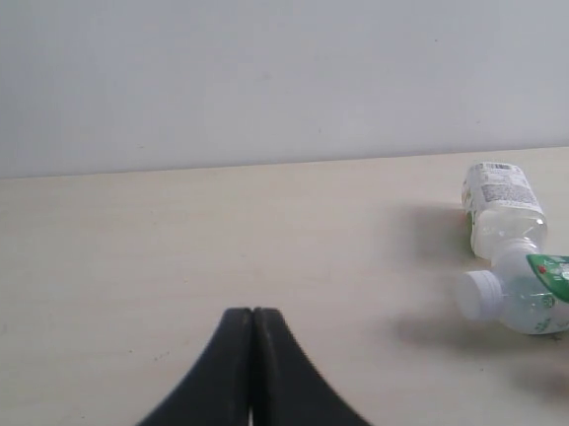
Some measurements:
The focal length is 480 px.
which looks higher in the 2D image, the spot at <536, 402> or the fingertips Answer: the fingertips
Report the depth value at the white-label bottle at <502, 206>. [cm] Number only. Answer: 47.1
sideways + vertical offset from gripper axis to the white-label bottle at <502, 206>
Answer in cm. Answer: 24.0 to the right, 8.6 down
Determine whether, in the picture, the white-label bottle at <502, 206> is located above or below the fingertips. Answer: above
